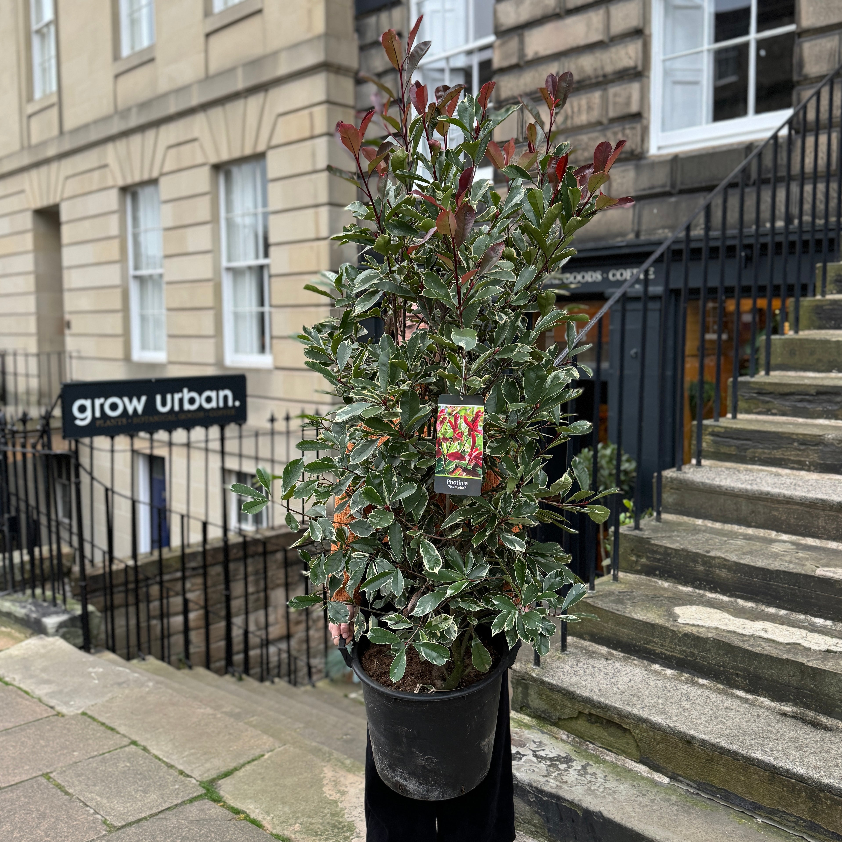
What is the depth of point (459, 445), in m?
2.123
